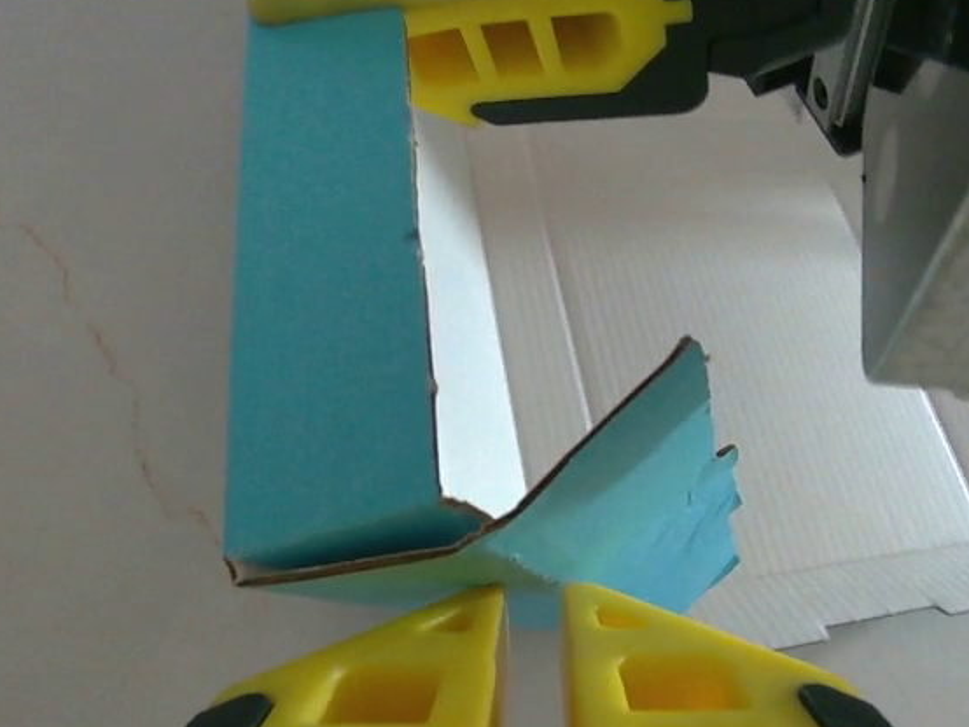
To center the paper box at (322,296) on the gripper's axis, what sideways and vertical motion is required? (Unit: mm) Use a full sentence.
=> To center the paper box at (322,296) on the tool axis, the gripper moves 26 mm left and 44 mm up.
